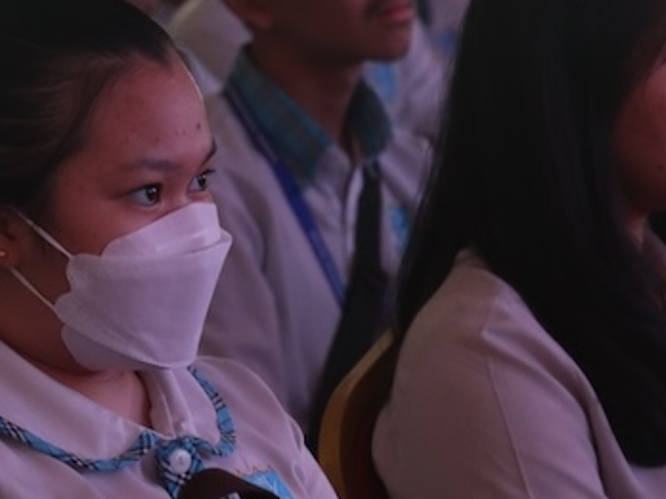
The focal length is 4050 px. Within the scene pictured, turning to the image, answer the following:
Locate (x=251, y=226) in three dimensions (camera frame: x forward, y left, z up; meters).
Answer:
(5.78, 0.12, 0.03)

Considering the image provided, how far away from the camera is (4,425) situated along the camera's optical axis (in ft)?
10.2

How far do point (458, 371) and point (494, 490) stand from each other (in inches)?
5.5

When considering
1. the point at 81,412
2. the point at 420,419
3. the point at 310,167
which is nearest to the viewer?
the point at 81,412

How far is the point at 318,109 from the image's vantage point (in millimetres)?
6140

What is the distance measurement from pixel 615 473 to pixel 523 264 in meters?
0.26

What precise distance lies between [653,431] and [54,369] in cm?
68

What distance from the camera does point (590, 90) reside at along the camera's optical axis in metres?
3.90

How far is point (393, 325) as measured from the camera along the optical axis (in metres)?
4.14

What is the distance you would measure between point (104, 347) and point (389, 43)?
2.94 meters

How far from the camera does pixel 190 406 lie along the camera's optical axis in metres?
3.44

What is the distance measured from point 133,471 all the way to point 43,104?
30cm

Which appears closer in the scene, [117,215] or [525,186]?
[117,215]

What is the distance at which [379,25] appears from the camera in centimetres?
615

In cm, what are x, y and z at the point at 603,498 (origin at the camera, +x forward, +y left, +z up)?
(368, -25, -23)

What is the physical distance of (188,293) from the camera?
3.29 meters

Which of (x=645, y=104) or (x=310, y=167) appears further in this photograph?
(x=310, y=167)

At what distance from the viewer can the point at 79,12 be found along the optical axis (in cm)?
329

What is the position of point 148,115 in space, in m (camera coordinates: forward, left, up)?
(3.24, 0.15, 0.11)

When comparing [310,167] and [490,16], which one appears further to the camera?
[310,167]

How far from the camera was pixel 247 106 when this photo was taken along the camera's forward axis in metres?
6.06

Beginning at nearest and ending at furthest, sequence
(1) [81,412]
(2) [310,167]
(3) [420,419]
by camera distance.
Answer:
(1) [81,412], (3) [420,419], (2) [310,167]

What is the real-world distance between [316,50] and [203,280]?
2836mm
